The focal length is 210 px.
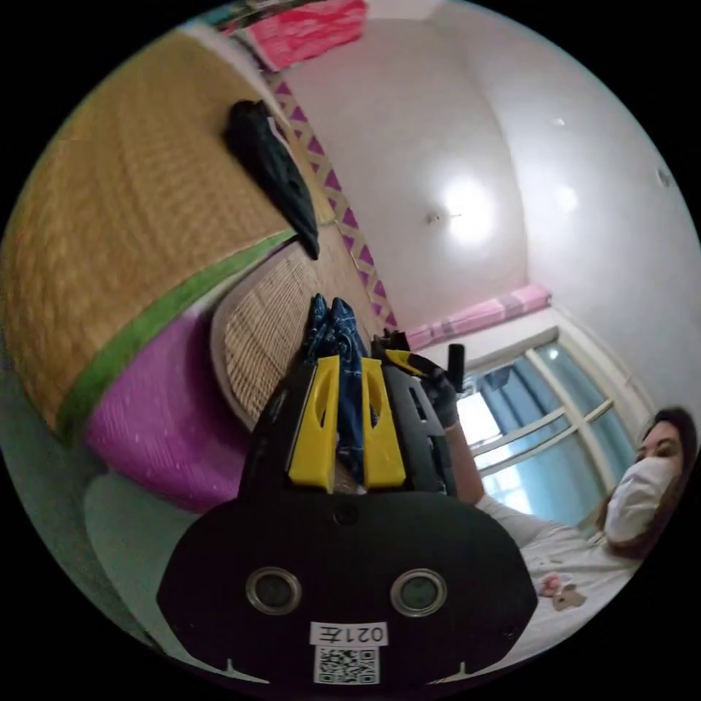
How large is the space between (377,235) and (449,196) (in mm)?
972

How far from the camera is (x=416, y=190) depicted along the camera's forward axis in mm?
1727

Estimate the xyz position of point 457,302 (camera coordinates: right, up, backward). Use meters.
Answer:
(1.437, 0.762, -2.553)

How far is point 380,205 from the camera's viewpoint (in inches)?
74.12

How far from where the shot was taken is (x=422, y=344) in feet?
8.886

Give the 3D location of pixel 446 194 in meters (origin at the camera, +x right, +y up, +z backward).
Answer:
(1.035, 1.806, -1.701)

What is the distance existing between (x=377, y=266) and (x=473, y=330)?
1533 millimetres

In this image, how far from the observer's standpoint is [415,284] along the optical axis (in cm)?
247.0

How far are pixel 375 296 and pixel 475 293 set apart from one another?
1.397m

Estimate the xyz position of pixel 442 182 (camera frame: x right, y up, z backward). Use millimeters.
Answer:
(979, 1904, -1618)

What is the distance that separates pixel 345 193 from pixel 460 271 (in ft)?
5.480

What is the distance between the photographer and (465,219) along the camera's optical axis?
185.1 cm

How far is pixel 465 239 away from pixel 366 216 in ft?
3.983

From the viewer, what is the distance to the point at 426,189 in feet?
5.573

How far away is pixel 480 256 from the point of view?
2112 millimetres

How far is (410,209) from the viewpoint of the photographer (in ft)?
6.170

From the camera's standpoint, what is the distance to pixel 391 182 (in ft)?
5.552
